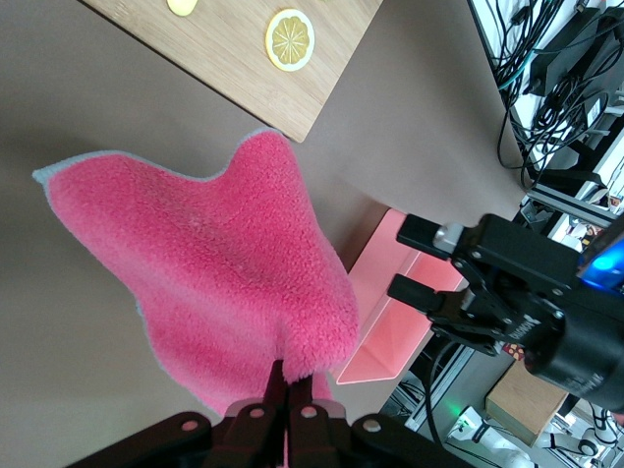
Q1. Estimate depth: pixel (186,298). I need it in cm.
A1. 17.2

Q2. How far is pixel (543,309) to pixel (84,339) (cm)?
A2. 45.0

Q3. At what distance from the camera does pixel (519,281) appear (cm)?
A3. 29.9

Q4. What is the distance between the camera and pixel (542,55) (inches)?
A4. 29.6

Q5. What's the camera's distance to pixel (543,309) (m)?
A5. 0.290

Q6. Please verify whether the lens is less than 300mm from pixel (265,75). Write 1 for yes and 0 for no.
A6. 0

